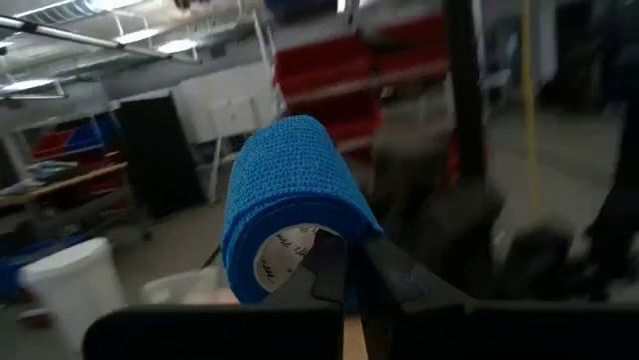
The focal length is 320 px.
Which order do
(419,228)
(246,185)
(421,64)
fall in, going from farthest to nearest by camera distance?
(421,64), (419,228), (246,185)

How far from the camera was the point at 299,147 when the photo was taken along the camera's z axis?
120 mm

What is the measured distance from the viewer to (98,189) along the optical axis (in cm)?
367.1

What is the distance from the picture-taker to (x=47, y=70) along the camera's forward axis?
4.812 meters

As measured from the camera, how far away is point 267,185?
0.100 metres

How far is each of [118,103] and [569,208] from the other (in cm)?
507.4

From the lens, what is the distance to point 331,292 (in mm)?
62

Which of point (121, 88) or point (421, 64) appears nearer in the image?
point (421, 64)

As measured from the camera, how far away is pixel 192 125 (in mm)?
4896

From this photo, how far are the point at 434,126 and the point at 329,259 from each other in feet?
7.148

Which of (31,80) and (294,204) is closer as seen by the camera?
(294,204)

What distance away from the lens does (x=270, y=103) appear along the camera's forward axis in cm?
479.1

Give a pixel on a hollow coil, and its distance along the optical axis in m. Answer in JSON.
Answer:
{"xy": [285, 195], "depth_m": 0.092}

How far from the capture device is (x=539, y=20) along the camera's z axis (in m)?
3.985

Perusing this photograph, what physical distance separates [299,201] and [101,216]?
4523mm

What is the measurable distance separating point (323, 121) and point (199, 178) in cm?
352.6

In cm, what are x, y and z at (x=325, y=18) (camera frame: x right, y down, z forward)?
(2.6, -97.9, 192.0)

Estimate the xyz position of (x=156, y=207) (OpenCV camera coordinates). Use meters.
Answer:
(-2.242, 0.334, 4.366)
